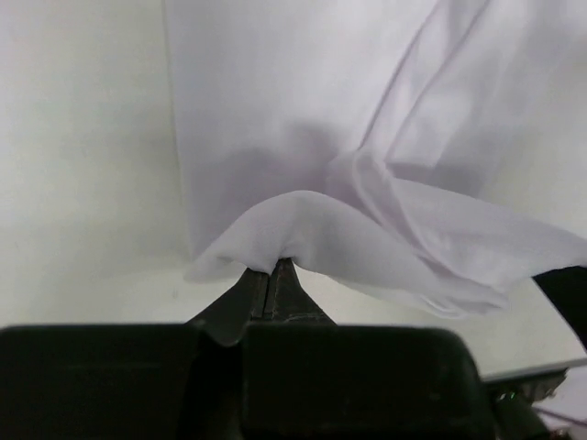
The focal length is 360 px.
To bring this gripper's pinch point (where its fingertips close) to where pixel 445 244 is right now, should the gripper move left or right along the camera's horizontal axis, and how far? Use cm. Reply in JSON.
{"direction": "right", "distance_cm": 8.0}

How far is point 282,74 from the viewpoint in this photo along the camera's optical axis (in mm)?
181

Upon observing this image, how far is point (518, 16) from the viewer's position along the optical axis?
0.190 metres

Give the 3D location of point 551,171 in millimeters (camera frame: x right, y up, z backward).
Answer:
(197, 38, -264)

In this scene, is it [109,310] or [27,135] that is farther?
[109,310]

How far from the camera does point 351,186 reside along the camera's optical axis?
20.8 centimetres

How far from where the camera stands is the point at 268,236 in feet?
0.468

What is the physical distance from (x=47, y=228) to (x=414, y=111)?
0.724 feet

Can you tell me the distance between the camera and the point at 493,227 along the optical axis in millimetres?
162

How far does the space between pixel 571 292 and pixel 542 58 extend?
0.466 ft

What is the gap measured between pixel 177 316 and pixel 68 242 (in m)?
0.095

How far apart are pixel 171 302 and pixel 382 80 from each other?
200mm

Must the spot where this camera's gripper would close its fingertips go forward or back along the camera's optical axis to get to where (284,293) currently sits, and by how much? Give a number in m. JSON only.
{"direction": "back", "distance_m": 0.049}

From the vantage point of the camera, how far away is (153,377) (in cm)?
3.2

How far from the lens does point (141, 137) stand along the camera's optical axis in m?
0.184

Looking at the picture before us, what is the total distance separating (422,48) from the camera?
0.617 ft

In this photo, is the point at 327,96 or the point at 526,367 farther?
the point at 526,367

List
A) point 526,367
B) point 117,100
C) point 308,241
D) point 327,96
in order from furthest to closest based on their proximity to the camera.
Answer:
1. point 526,367
2. point 327,96
3. point 117,100
4. point 308,241

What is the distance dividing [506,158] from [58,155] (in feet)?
0.907

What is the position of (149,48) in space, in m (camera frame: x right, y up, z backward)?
(-0.062, 0.079, -0.161)

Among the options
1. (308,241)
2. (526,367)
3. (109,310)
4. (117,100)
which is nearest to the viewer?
(308,241)

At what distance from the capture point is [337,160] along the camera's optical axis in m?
0.217

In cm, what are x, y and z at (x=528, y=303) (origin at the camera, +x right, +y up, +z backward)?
(25.3, -8.4, -37.3)

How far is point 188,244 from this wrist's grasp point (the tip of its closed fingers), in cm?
10.0

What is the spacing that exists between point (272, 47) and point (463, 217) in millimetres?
122

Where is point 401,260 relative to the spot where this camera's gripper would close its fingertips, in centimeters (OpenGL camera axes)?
(5.4, 0.1, -0.3)

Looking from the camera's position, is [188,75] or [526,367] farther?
[526,367]
